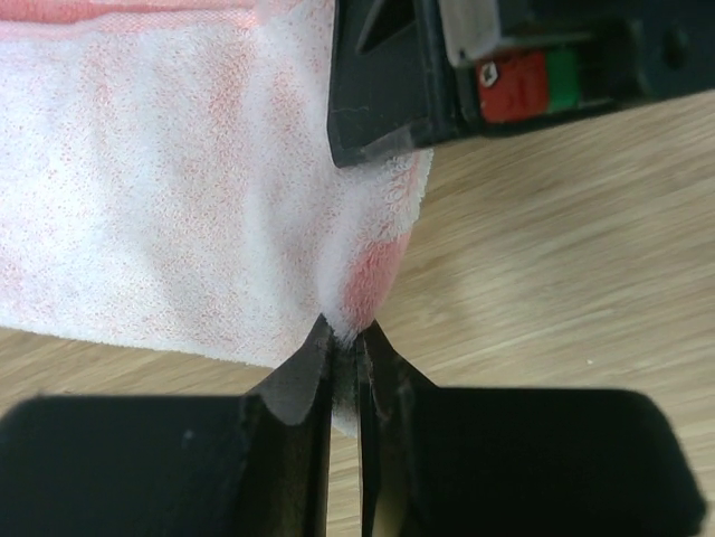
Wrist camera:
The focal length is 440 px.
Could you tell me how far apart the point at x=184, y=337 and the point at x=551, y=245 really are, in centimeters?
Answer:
About 15.0 cm.
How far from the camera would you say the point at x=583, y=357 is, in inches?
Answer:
About 6.9 in.
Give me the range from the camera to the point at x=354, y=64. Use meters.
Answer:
About 0.095 m.
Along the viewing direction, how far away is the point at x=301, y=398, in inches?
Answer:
About 3.1 in.
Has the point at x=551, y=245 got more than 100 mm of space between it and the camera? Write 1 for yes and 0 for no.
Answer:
1
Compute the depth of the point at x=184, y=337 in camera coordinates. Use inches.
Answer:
About 7.2 in.
